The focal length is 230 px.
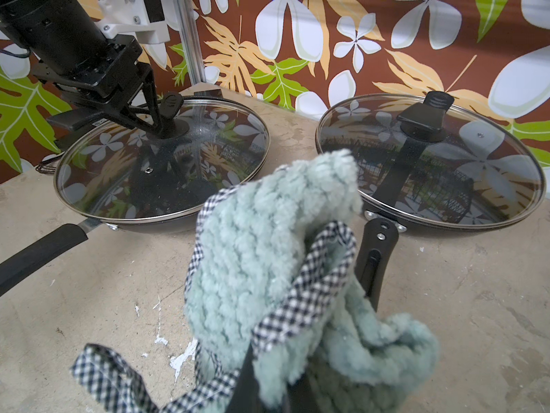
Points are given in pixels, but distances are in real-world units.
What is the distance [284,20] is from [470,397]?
0.67 m

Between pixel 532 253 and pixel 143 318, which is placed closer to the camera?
pixel 143 318

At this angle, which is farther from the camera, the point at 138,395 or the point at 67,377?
the point at 67,377

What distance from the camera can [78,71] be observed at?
211mm

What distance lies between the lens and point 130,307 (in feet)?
0.96

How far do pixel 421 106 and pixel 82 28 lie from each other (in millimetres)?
343

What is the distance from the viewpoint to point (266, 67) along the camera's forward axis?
62.4 cm

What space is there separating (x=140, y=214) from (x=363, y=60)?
0.51 m

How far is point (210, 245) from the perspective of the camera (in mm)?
93

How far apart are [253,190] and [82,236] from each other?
0.27 m

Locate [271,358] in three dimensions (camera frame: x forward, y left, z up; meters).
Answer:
(0.061, 0.001, -0.037)

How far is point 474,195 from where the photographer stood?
30.0 centimetres

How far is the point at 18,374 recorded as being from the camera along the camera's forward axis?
246 millimetres

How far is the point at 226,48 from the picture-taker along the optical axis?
2.161ft

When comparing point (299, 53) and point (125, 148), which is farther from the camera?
point (299, 53)

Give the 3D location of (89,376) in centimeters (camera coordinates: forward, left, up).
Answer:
(7.8, 6.4, -5.5)

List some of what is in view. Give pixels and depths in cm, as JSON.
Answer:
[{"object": "pot lid", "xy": [112, 179], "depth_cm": 32.3}, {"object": "cloth", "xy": [262, 242], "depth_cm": 7.6}, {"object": "bench", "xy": [476, 322], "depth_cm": 28.6}]

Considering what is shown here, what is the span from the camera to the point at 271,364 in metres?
0.06
